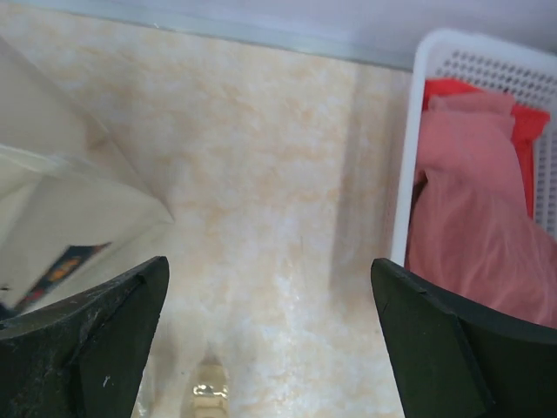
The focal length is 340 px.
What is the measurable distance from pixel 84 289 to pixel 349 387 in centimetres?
32.7

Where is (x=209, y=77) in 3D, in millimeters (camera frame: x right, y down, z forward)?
(-83, -162, 409)

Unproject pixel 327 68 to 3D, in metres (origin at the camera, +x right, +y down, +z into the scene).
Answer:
(0.064, -0.185, 0.438)

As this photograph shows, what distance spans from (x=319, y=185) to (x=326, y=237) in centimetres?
6.5

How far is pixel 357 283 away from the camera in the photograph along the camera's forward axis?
16.61 inches

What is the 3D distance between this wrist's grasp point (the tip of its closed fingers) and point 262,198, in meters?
0.26

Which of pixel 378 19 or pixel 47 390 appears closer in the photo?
pixel 47 390

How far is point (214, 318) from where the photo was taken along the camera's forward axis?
389mm

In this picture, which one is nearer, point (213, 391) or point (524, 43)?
point (213, 391)

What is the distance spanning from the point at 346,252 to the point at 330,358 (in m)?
0.13

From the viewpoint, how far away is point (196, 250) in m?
0.39

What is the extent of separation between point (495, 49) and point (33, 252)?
460mm

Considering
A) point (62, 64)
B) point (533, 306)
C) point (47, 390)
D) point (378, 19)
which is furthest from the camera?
point (378, 19)

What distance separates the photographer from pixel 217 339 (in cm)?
38.7

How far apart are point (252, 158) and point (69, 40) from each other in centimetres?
24.6

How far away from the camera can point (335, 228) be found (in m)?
0.42

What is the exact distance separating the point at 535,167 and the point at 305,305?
0.36 m

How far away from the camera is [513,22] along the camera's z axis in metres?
0.40

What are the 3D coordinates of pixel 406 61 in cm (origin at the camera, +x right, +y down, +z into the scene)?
(17.4, -20.5, 46.2)

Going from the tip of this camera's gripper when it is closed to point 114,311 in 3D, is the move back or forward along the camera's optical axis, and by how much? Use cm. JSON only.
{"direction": "back", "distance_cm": 5.0}

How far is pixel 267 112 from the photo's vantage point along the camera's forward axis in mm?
419

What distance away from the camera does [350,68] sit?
0.44 meters

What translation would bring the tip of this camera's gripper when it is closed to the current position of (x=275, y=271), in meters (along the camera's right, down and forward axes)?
(0.000, 0.050, 0.256)

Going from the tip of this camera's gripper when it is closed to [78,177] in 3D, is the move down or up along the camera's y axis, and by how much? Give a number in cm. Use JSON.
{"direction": "up", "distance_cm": 3.7}

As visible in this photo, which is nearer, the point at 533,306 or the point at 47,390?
the point at 47,390

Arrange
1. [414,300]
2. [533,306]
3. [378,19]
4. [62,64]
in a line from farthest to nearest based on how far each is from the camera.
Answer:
1. [378,19]
2. [62,64]
3. [533,306]
4. [414,300]

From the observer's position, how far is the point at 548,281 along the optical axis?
365 millimetres
